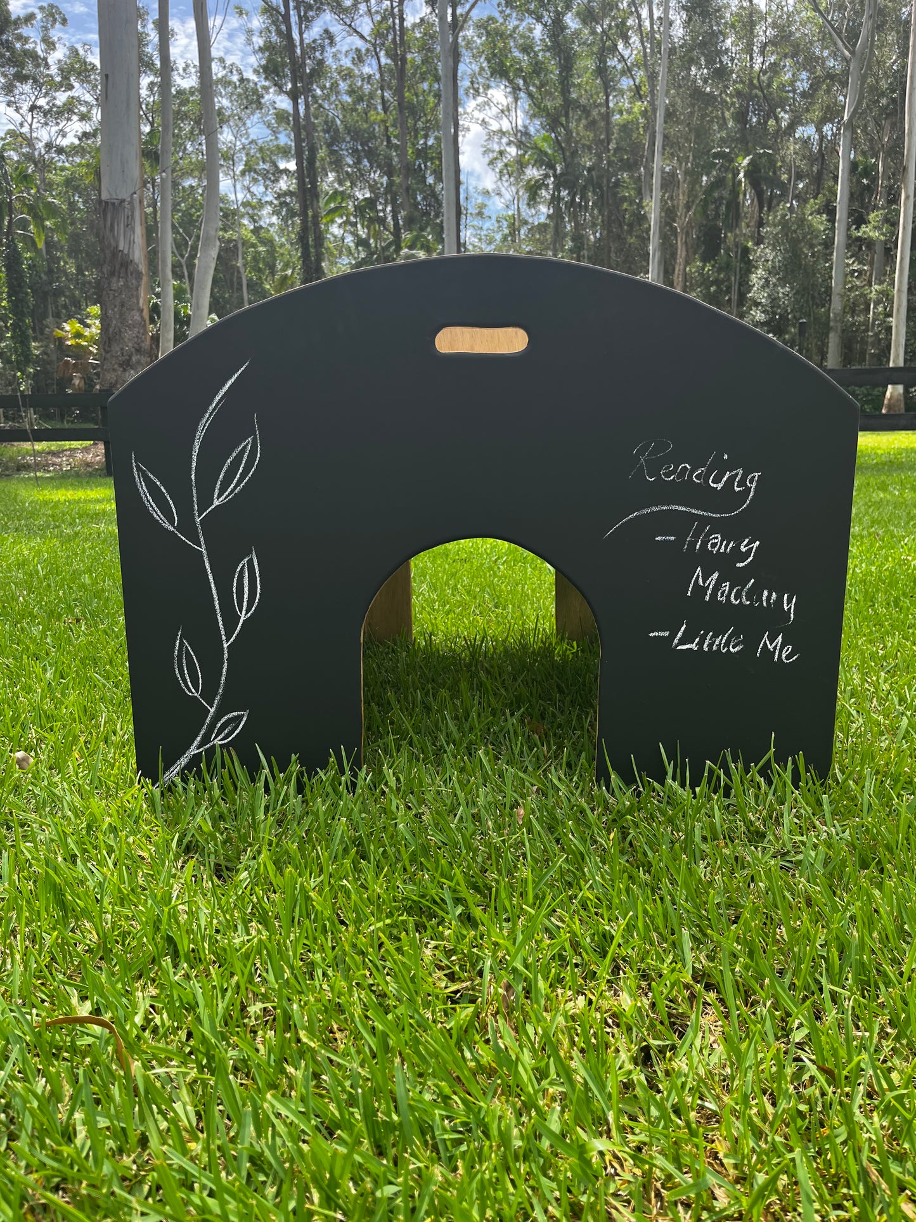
> Tell me the actual length of the handle cutout at (482, 338).
About 0.10 meters.
